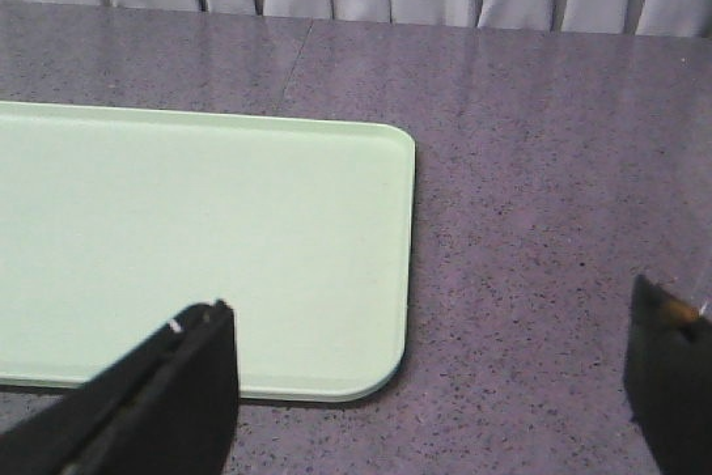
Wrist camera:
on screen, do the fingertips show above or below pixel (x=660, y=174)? In the frame, the fingertips are below pixel (x=660, y=174).
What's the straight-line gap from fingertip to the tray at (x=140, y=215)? The tray at (x=140, y=215) is 14.5 inches away.
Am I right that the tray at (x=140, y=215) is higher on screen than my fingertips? Yes.
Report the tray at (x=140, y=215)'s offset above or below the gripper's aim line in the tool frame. Go 4.4 inches down.
